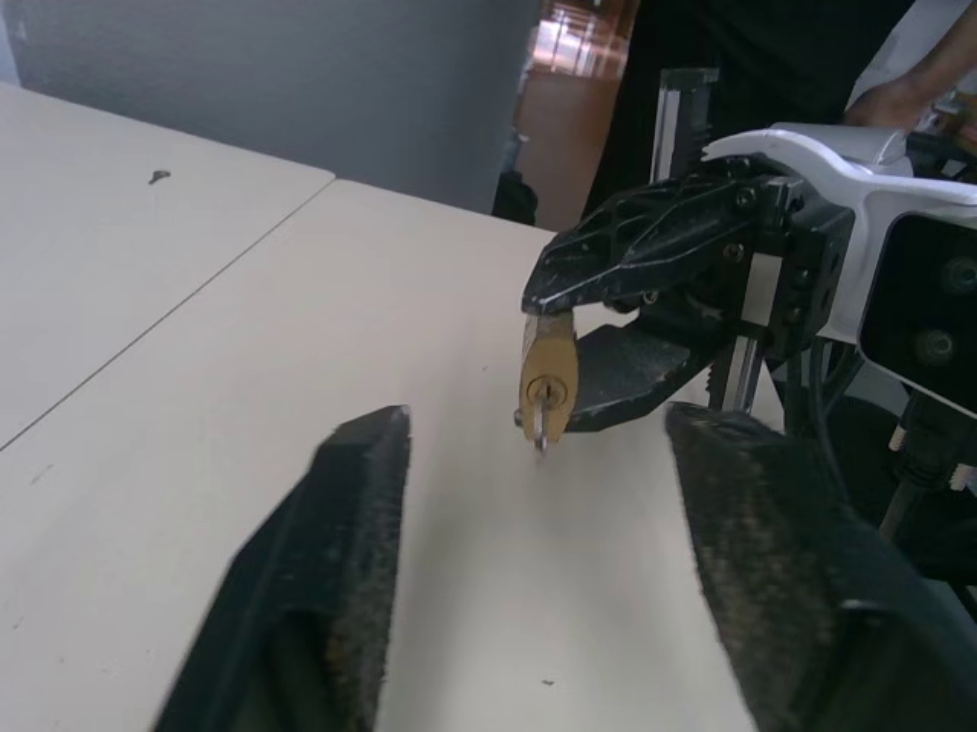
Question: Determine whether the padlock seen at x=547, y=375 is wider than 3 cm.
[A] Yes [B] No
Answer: B

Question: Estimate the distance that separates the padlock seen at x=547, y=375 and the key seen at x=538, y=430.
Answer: 1.1 cm

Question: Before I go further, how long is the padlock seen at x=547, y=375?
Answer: 2.6 cm

